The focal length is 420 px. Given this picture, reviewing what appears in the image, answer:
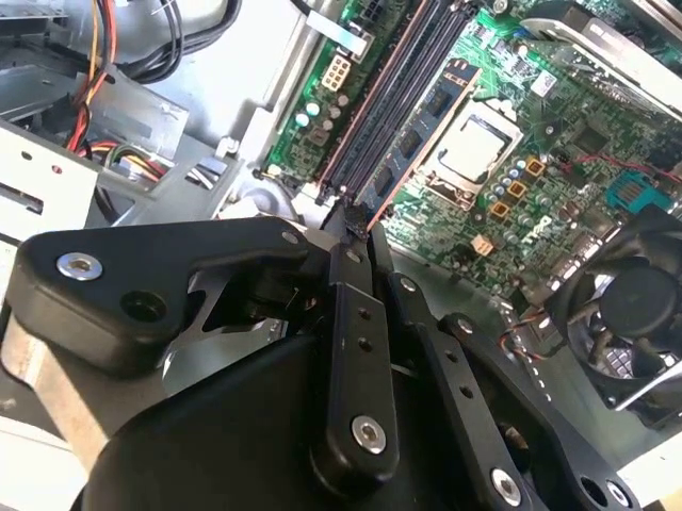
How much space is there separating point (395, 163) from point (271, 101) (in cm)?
16.6

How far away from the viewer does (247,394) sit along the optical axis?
0.225ft

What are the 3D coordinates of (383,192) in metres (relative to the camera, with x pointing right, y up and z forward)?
(0.016, 0.023, 0.157)

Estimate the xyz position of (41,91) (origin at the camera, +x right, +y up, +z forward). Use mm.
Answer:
(-168, 92, 235)

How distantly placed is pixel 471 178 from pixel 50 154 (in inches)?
9.64

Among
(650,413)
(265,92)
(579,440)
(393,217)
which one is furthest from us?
(393,217)

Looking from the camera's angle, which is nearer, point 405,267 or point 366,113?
point 366,113

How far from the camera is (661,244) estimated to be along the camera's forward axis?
0.778ft

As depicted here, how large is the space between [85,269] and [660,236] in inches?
11.15

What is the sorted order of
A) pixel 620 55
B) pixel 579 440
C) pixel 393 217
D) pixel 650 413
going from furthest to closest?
pixel 393 217 > pixel 650 413 > pixel 620 55 > pixel 579 440

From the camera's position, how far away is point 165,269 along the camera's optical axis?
0.078 m

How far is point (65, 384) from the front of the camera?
63mm

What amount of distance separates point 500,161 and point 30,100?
287mm

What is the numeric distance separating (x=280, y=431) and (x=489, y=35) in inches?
10.51

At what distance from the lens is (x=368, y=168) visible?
0.291 metres

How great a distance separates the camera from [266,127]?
290 millimetres

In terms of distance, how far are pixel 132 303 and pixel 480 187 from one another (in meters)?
0.272

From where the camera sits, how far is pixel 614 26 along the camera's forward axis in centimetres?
25.0

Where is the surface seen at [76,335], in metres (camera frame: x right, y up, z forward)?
(-0.040, -0.012, 0.064)

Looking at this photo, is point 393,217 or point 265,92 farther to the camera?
point 393,217

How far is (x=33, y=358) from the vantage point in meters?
0.067

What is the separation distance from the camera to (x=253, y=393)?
0.227 feet

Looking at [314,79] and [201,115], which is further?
[201,115]
